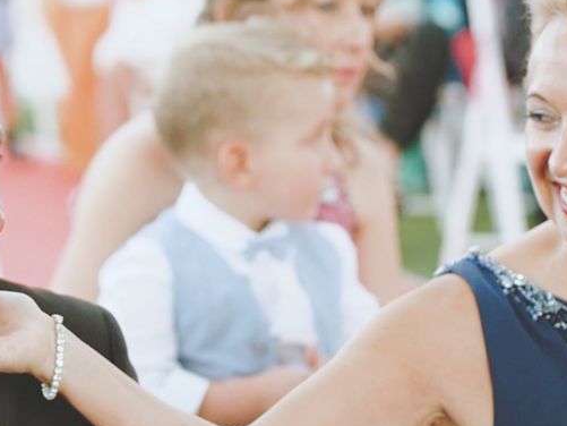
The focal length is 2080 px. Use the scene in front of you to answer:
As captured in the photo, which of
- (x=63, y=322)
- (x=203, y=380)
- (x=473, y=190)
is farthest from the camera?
(x=473, y=190)

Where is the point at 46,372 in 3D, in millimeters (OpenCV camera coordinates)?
(-298, 200, 2615)

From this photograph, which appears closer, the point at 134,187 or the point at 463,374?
the point at 463,374

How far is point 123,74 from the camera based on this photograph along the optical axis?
35.4 feet

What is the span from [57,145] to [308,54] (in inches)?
477

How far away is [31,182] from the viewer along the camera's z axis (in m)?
14.6

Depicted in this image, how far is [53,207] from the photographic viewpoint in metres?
12.9

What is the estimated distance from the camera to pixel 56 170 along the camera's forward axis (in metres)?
15.5

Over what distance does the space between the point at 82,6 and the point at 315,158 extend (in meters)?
9.46

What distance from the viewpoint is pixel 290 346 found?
4193 millimetres

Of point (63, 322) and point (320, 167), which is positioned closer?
point (63, 322)

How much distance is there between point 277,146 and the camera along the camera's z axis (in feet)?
14.3

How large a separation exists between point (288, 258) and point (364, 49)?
1.03 m

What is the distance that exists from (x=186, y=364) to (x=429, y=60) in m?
7.18

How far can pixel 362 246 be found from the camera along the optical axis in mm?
4994

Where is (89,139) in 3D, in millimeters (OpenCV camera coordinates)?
(-1357, -512, 14551)

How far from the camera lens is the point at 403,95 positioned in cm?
1107

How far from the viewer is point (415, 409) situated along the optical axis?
306cm

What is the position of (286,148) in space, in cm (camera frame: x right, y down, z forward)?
(1, -13, 435)

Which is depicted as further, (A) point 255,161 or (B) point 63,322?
(A) point 255,161

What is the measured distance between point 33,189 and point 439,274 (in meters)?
11.1

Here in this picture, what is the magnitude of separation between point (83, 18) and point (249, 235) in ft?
32.0

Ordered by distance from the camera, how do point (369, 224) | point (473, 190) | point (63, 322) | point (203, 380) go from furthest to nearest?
point (473, 190), point (369, 224), point (203, 380), point (63, 322)
